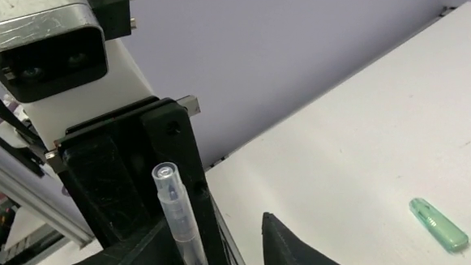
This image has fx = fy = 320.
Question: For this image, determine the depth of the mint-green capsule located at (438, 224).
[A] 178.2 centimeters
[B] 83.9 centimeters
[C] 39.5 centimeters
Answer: [C]

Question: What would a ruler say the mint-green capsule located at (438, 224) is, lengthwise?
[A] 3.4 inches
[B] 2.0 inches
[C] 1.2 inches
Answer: [A]

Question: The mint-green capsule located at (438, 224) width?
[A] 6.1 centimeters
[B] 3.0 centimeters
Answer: [B]

